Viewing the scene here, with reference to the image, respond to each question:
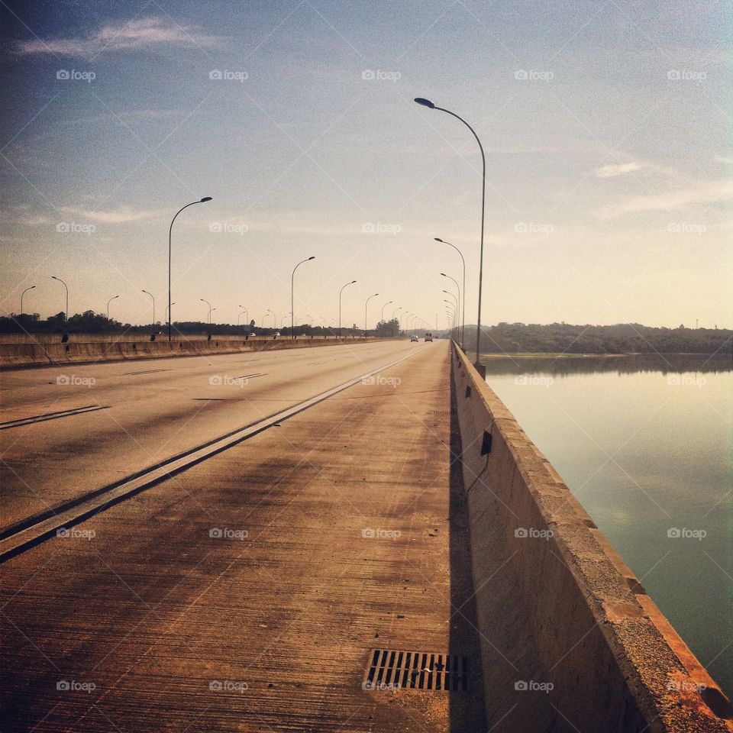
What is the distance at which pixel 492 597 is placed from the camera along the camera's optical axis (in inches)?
161

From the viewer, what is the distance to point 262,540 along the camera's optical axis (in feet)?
18.9

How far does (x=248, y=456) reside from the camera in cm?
945

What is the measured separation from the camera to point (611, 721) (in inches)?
73.7

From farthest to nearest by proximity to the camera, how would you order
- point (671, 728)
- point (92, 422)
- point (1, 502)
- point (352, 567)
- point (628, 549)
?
point (628, 549) → point (92, 422) → point (1, 502) → point (352, 567) → point (671, 728)

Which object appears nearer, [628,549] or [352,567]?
[352,567]

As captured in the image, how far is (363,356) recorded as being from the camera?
5131 cm

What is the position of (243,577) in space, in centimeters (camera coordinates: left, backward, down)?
(100, -490, 171)

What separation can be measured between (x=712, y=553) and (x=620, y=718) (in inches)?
853

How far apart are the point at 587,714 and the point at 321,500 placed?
532 centimetres

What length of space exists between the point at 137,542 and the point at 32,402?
11147mm

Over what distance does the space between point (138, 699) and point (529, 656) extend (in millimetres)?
2090

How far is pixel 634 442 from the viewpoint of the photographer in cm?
4034

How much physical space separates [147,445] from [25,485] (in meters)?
2.74

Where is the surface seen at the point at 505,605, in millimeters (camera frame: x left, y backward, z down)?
(-850, -3695, 1460)

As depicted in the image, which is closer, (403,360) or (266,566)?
(266,566)

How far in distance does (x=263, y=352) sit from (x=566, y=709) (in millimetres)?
53200

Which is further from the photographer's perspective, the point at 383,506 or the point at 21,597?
the point at 383,506

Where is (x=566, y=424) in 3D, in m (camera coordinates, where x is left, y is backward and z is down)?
(-16.86, -51.16, 4.93)

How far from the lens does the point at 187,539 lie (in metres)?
5.71

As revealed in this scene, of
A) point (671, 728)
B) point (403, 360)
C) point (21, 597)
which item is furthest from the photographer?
point (403, 360)

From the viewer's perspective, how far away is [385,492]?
7668mm

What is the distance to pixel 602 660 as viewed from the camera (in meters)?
2.03
